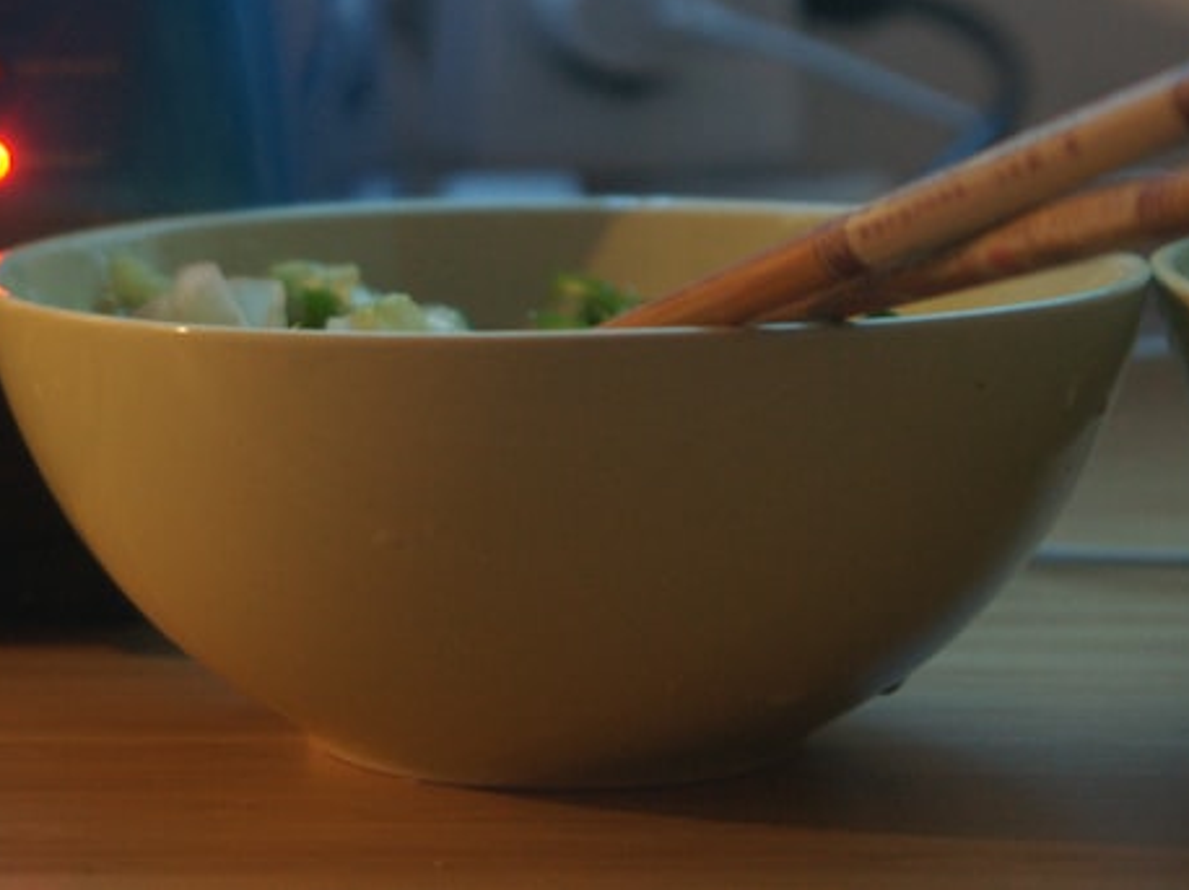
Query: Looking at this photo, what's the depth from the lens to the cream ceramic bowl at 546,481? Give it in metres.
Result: 0.567 metres
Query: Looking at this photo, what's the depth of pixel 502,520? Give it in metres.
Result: 0.569 metres
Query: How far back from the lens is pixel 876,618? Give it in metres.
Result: 0.579 metres
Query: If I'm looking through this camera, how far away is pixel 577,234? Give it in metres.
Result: 0.687 metres
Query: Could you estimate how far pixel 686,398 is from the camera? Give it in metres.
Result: 0.564 metres
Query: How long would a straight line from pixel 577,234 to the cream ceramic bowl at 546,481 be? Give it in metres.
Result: 0.124 metres
